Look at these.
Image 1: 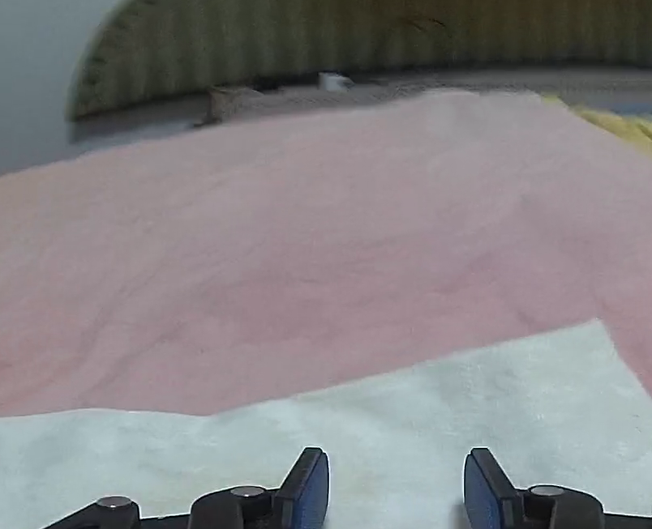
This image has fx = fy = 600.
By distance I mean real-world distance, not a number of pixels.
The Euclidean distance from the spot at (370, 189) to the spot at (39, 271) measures 259 millimetres.
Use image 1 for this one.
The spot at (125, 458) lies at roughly 197 millimetres from the camera.
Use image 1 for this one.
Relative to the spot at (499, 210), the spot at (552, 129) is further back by 186 millimetres.
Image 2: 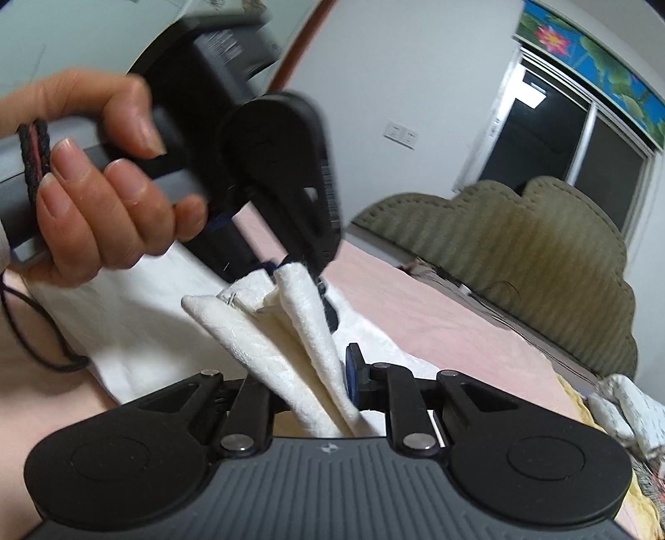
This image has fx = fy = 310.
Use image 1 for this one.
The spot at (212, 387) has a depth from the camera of 256 millimetres.
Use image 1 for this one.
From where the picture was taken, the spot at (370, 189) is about 466 millimetres away.
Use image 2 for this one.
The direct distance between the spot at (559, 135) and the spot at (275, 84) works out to 1702 millimetres.
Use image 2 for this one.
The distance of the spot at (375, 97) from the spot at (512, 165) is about 846 millimetres.
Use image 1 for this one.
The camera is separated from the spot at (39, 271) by 409 millimetres.
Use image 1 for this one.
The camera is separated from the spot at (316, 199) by 458 millimetres.
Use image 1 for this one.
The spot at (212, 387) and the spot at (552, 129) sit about 474 millimetres from each other.
